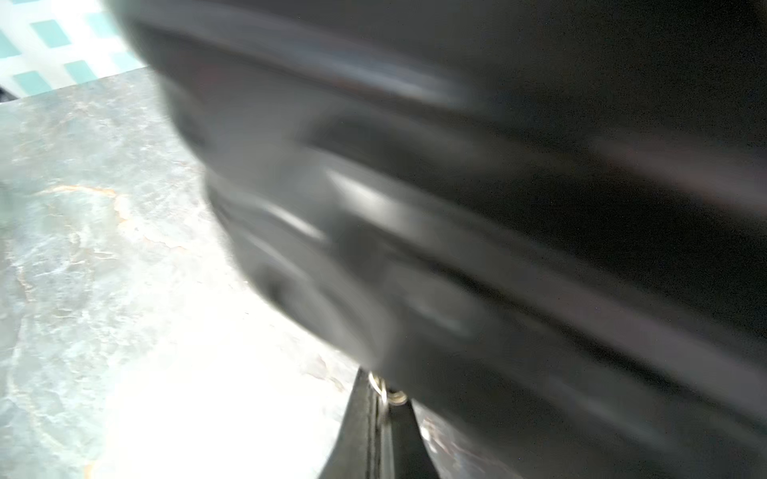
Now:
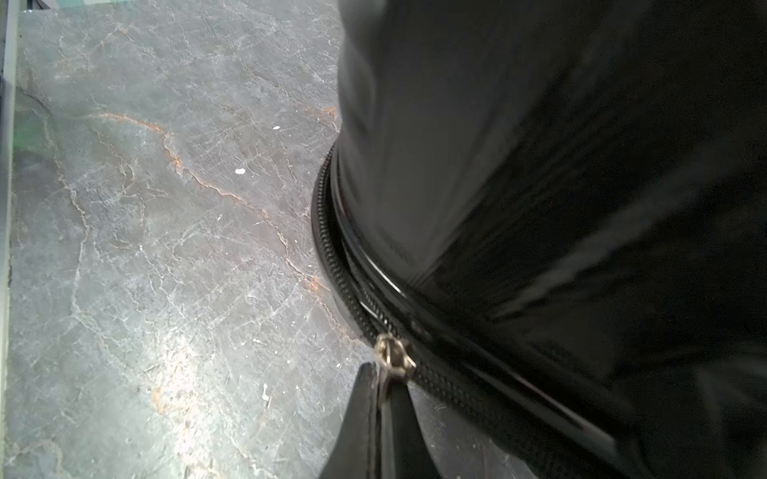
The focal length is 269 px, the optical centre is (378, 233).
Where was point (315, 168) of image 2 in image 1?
hidden
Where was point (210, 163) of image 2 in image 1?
[160, 217]
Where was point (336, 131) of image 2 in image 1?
hidden
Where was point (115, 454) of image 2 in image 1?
out of view
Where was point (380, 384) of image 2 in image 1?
on the gripper
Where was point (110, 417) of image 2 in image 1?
out of view
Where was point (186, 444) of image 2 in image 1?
out of view
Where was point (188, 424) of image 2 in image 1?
out of view
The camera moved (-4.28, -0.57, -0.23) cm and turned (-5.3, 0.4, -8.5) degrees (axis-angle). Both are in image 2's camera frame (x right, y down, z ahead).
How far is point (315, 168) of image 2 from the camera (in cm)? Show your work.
In image 1: hidden, so can't triangulate
Depth ≈ 25.1 cm
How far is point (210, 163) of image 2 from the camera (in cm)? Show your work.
In image 1: (160, 217)
Lens distortion: small
Corrected for the turn = (160, 217) rotated by (5.3, -0.4, 8.5) degrees = (160, 159)
Disparity in x = 160 - 210 = -50 px
Pixels from centre = 160 - 378 = -218 px
Depth = (focal length × move right - pixels from centre × move ahead) / disparity = (269 × (-4.28) - (-218) × (-0.23)) / (-50) = (-1151.32 - 50.14) / (-50) = -1201.46 / (-50) = 24.0 cm
